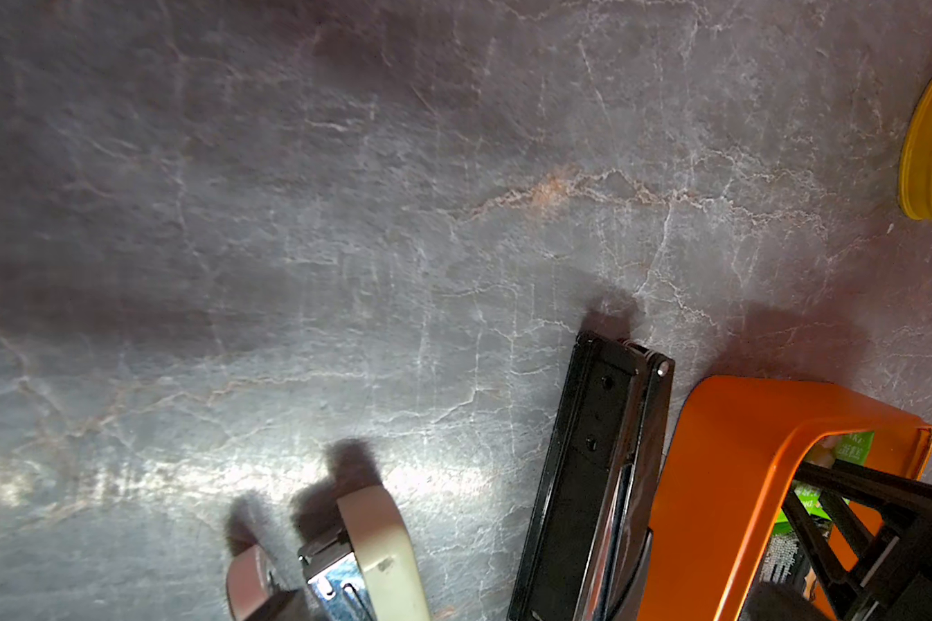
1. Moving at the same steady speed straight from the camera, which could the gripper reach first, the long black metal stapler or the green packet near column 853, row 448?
The long black metal stapler
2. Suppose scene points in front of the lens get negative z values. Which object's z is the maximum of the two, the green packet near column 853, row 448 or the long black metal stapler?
The long black metal stapler
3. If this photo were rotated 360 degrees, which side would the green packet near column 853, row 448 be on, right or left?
Right
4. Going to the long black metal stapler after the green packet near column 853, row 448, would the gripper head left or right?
Left
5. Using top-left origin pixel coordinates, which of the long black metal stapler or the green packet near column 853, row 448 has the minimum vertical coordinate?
The green packet
